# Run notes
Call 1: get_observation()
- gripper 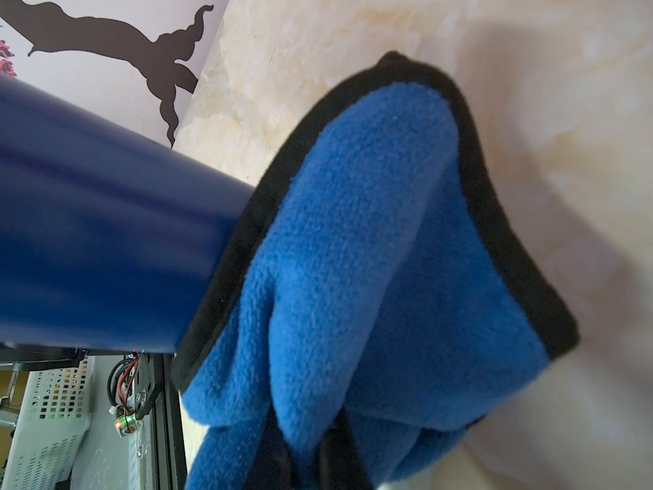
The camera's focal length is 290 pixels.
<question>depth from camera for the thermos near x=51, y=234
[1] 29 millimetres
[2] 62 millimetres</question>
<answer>2</answer>
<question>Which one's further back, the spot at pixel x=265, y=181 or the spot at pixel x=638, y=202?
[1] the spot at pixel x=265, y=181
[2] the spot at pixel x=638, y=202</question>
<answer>2</answer>
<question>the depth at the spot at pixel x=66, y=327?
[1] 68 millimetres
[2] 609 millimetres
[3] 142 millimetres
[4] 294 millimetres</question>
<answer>1</answer>
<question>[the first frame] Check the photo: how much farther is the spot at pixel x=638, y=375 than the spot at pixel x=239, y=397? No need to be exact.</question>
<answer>21 millimetres</answer>
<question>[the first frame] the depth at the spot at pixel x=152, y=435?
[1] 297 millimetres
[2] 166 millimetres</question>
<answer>1</answer>
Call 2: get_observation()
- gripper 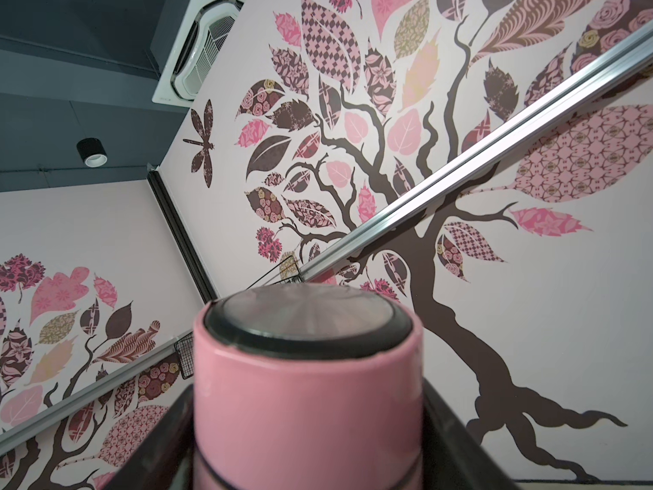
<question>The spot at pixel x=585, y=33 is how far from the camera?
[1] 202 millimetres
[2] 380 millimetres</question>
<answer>2</answer>
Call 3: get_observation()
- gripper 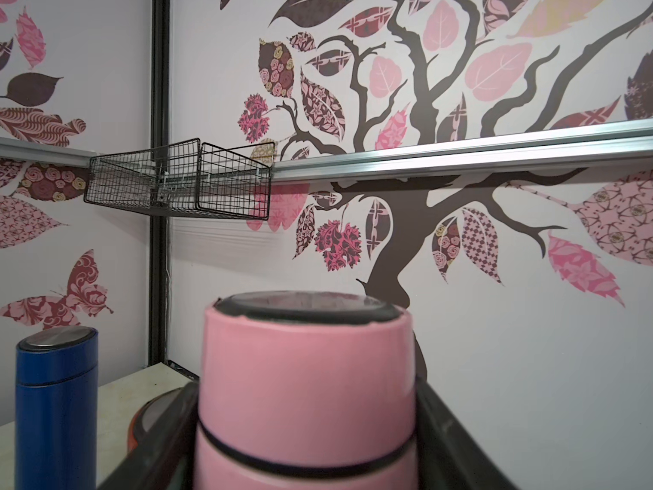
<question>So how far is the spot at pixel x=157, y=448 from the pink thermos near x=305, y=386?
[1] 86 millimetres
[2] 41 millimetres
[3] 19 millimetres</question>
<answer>2</answer>
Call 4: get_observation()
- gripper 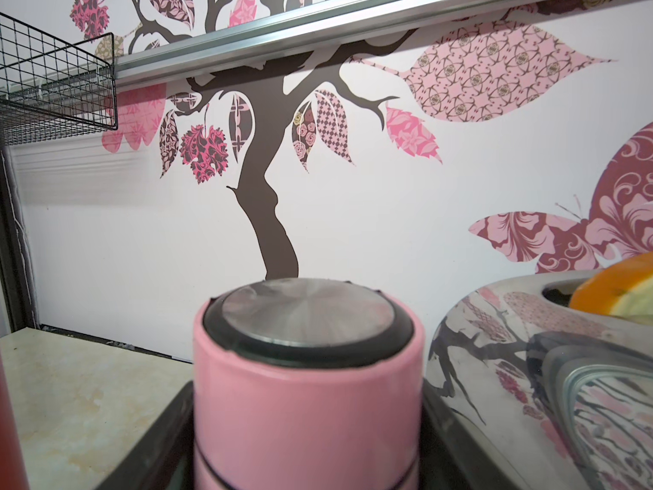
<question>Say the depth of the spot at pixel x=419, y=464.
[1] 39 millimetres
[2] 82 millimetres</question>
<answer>2</answer>
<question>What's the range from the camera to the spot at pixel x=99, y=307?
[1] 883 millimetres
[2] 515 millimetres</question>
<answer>2</answer>
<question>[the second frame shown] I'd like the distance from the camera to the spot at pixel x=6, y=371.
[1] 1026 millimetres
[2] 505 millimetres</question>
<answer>2</answer>
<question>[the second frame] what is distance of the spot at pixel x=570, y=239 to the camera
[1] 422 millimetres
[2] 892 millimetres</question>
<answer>1</answer>
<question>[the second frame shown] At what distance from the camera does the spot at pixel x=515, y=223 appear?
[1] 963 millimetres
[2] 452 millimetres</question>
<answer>2</answer>
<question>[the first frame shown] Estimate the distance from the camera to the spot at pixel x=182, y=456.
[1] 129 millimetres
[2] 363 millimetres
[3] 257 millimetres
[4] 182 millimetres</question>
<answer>3</answer>
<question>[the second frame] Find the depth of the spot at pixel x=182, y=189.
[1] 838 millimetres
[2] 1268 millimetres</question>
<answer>1</answer>
